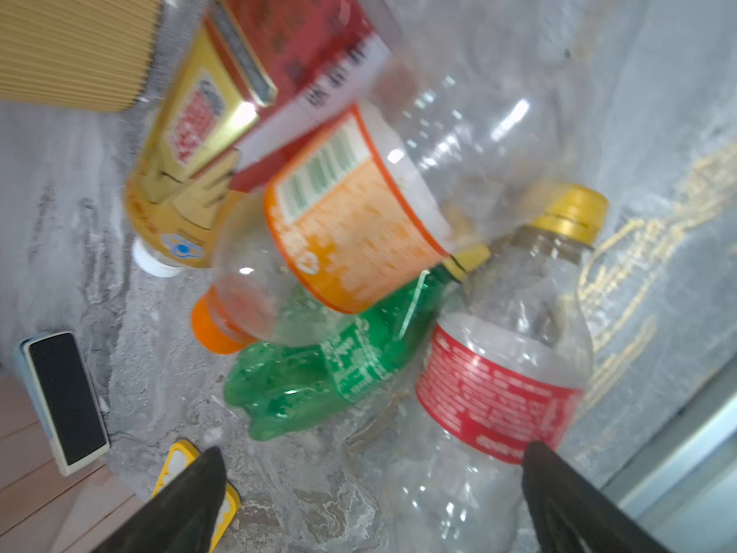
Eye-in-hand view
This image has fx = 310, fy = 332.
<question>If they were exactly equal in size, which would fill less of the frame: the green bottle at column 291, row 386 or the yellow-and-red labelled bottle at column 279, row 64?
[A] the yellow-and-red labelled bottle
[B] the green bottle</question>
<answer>B</answer>
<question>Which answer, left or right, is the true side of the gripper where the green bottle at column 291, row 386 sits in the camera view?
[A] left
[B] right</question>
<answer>A</answer>
